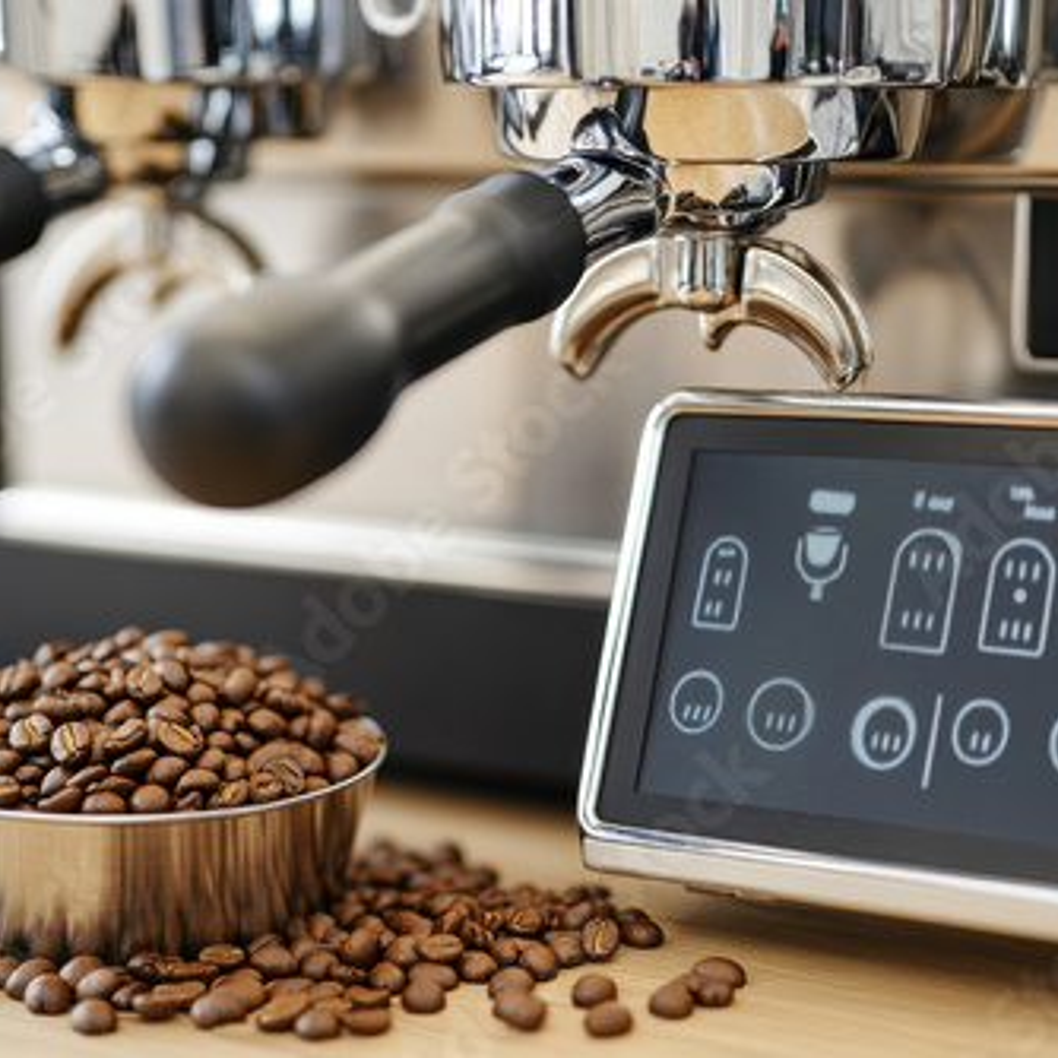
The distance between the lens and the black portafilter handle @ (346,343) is sixty centimetres.
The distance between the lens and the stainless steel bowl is seventy-one centimetres.
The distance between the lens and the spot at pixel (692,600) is seventy-four centimetres.
